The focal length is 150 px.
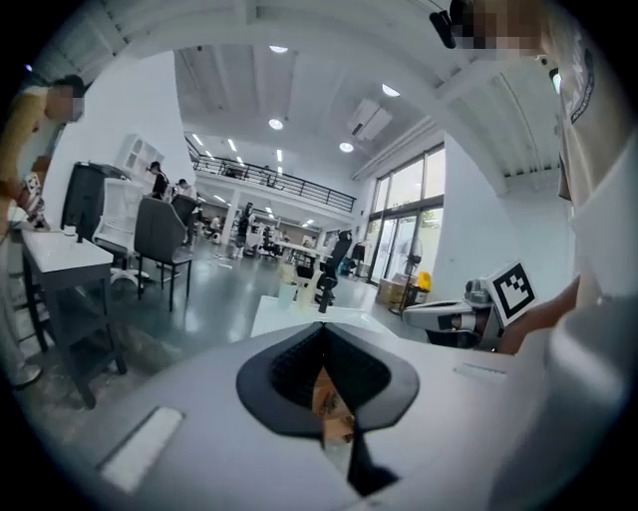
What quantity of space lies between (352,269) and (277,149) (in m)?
6.067

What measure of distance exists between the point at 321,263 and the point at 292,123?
19.820ft

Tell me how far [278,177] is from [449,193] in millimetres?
6030

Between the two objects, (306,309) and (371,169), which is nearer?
(306,309)

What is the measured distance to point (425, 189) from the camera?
3470mm

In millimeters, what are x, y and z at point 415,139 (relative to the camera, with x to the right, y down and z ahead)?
(2757, -3320, 3352)

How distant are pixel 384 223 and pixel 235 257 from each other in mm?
4713

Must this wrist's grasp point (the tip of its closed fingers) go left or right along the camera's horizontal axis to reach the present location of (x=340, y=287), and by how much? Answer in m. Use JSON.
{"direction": "right", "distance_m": 0.452}

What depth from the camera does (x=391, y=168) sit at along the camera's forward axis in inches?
194.46

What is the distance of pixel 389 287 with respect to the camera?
2.920 metres

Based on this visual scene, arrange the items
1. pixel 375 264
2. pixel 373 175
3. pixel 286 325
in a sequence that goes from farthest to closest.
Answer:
pixel 373 175 > pixel 375 264 > pixel 286 325

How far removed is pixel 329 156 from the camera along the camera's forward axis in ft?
20.087

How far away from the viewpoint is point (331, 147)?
5577 mm

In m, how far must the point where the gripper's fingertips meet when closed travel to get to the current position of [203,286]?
2.069

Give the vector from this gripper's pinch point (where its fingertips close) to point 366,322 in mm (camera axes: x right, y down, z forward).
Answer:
(222, 303, 594)

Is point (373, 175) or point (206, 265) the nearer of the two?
point (206, 265)

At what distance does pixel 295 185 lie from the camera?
6.226 meters

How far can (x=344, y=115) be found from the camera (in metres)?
3.938

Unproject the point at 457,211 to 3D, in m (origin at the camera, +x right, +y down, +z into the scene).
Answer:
(2.702, -0.824, 2.329)

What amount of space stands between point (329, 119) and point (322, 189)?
112.59 inches

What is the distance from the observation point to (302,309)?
0.683 meters

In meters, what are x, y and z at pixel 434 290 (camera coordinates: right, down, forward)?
(2.234, 0.759, 2.517)

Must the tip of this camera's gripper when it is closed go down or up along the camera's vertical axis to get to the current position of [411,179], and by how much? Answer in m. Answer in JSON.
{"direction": "up", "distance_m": 2.363}

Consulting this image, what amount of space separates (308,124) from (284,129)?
1051 mm

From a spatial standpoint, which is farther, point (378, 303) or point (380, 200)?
point (380, 200)

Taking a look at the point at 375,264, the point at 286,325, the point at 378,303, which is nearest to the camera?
the point at 286,325

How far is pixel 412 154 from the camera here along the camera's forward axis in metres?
3.921
